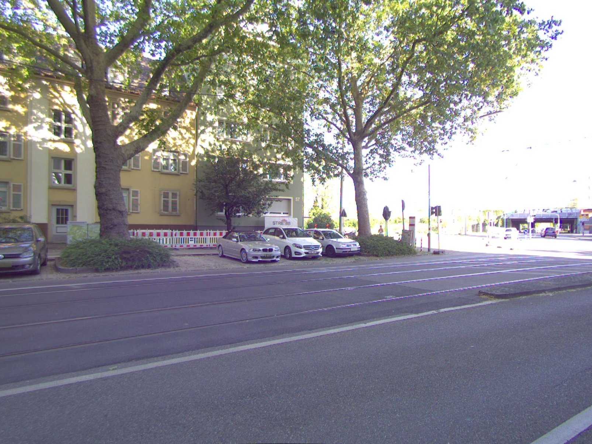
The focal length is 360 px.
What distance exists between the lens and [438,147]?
26.5 m

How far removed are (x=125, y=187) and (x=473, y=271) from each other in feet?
73.6

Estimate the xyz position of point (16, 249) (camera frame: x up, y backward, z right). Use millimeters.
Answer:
(-800, -10841, -8486)

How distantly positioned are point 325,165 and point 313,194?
49.1 metres

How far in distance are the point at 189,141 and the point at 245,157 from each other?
4.67 meters

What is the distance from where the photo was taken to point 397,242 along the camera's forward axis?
69.8 ft

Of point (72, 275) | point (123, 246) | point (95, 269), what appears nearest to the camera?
point (72, 275)

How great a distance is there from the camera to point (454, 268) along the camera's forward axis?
12.5 metres

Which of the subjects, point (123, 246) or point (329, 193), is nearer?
point (123, 246)

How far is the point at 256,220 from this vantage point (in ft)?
99.7

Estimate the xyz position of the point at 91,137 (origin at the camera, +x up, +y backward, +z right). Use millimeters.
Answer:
(3112, -13715, -7796)

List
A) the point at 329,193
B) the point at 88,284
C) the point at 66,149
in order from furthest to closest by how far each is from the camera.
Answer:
the point at 329,193 → the point at 66,149 → the point at 88,284

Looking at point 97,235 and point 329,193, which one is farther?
point 329,193

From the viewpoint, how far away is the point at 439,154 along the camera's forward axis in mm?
26114

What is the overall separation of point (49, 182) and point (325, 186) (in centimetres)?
4750

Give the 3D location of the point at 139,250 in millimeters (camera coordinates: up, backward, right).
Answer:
(-1002, -13211, -5749)

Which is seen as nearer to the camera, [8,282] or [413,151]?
[8,282]

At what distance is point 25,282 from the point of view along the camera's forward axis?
902 centimetres

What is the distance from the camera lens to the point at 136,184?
2547 cm

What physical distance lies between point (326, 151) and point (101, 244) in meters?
12.3

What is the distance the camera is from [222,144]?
94.1ft

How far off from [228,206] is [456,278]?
60.5 ft

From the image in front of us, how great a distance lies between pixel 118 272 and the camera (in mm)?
11605
